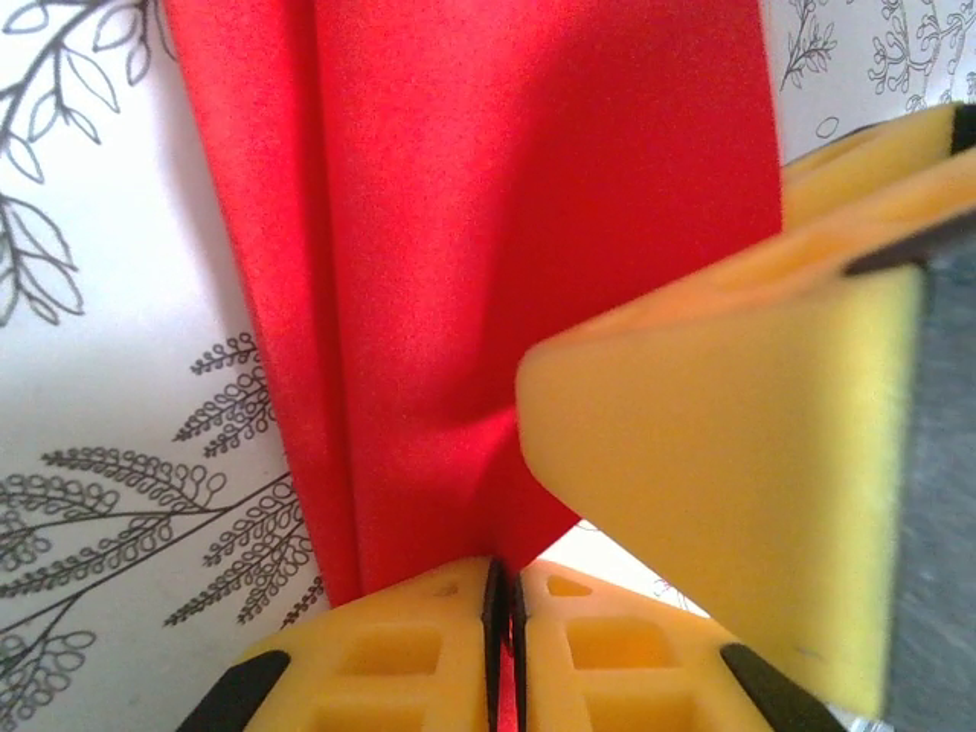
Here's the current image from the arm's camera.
How much left-right adjustment before the fingers are lined up with the paper at pixel (154, 542)?
left: 4 centimetres
How much space is there between your fingertips and the red sheet at pixel (452, 179)?
approximately 6 centimetres
Say the depth of the paper at pixel (154, 542).
approximately 7 centimetres
